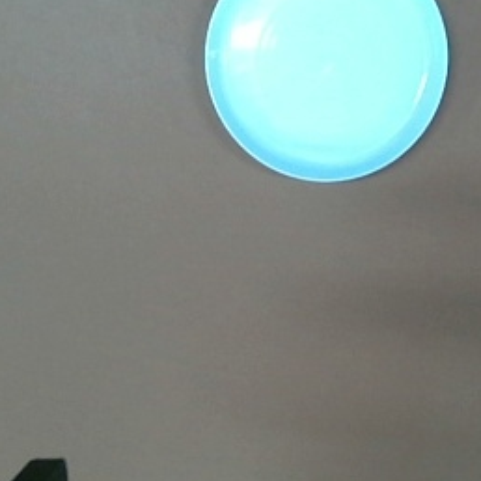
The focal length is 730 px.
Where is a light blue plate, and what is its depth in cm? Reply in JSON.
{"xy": [325, 54], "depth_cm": 56.1}
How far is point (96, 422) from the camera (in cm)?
62.1
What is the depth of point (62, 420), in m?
0.621
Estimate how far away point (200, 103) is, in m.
0.572
